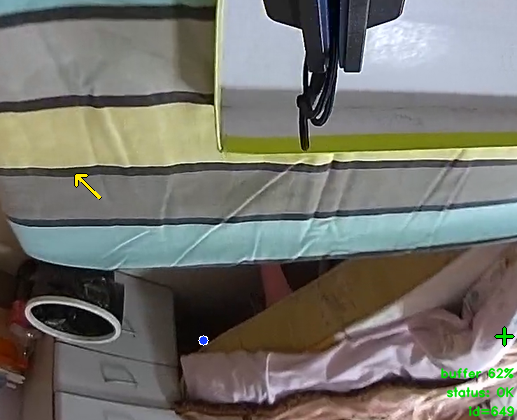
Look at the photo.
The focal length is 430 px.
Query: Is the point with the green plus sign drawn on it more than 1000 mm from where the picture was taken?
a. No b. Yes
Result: a
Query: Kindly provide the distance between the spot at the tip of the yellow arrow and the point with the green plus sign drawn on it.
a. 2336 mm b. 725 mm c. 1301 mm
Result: b
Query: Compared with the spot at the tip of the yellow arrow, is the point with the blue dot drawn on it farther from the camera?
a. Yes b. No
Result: a
